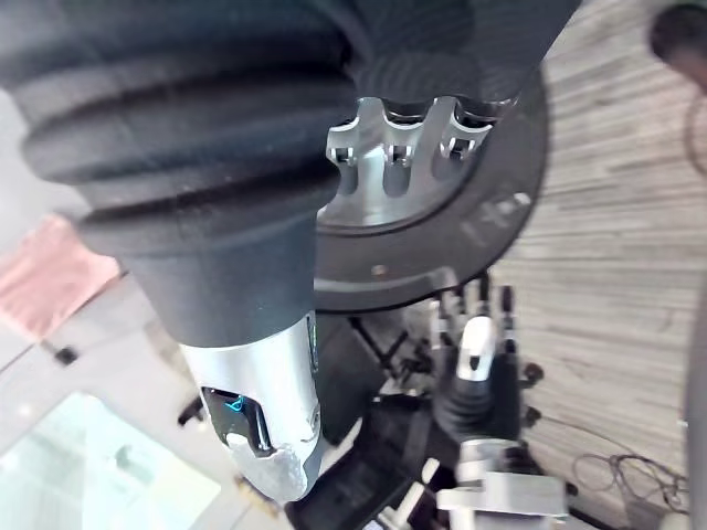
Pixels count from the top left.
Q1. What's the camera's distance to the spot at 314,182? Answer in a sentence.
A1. The depth of the spot at 314,182 is 2.5 inches.

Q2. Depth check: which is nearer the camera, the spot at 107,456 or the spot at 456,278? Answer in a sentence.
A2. Comparing the spot at 107,456 and the spot at 456,278, the smaller distance from the camera belongs to the spot at 456,278.

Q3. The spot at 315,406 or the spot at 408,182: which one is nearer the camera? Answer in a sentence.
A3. Between the spot at 408,182 and the spot at 315,406, the nearer to the camera turns out to be the spot at 315,406.

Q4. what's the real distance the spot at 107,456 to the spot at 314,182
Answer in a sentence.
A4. The spot at 107,456 and the spot at 314,182 are 63.1 inches apart.

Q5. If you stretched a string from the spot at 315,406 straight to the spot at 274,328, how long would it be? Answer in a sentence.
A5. The real-world distance between the spot at 315,406 and the spot at 274,328 is approximately 2.3 inches.

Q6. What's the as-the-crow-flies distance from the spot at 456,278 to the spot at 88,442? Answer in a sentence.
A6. The spot at 88,442 lies at a distance from the spot at 456,278 of about 58.3 inches.

